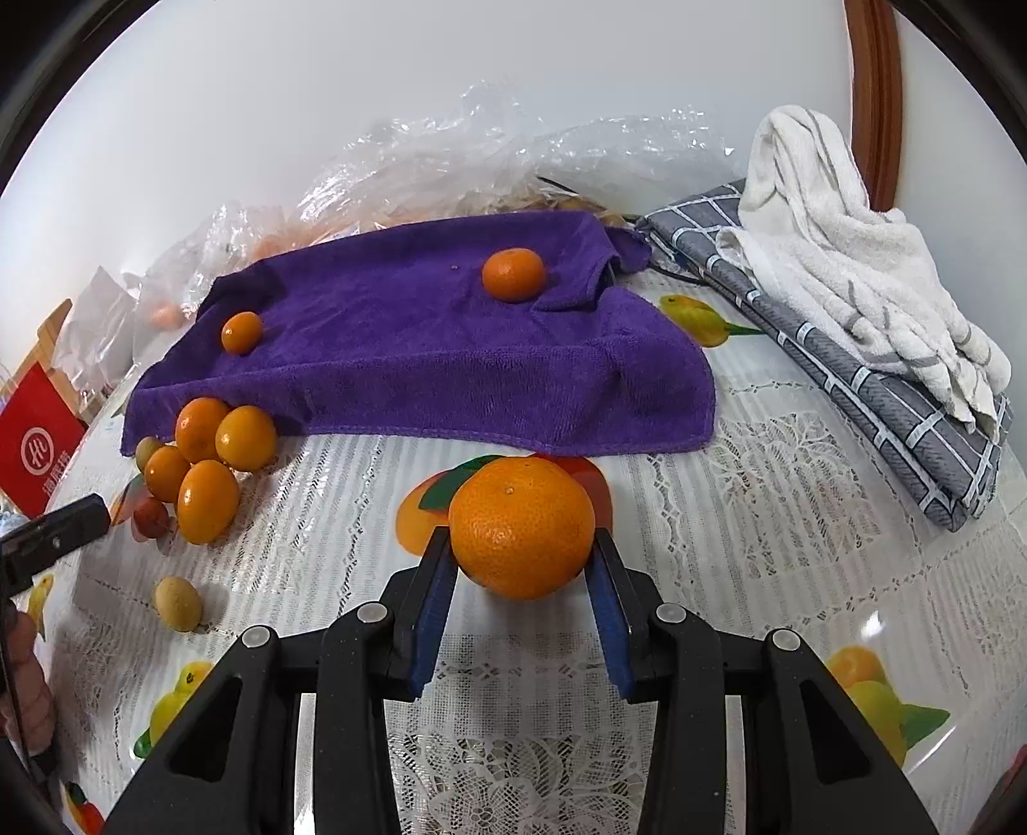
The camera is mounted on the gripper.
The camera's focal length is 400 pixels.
Left or right: in which direction does the white towel at (x=800, y=241) need to move to be horizontally centred, with the camera kept still? Answer in JSON.

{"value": "left"}

With the purple cloth at (x=386, y=334) as the reference, is the biggest orange at (x=522, y=520) down or up on screen? Answer in JSON.

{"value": "down"}

Compared to the biggest orange at (x=522, y=520), is the white towel at (x=800, y=241) down or up on screen? Answer in JSON.

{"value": "up"}

